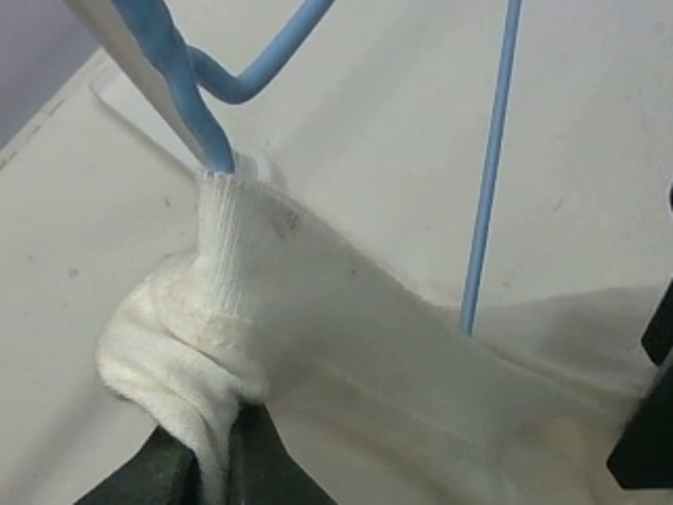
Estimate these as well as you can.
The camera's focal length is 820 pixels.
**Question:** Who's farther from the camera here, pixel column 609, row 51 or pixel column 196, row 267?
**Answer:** Pixel column 609, row 51, by depth.

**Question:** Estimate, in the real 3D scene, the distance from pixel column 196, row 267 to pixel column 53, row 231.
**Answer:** Close to 54.9cm.

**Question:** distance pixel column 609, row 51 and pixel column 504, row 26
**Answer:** 7.8cm

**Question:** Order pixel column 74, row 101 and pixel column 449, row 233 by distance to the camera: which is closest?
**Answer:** Pixel column 449, row 233, I think.

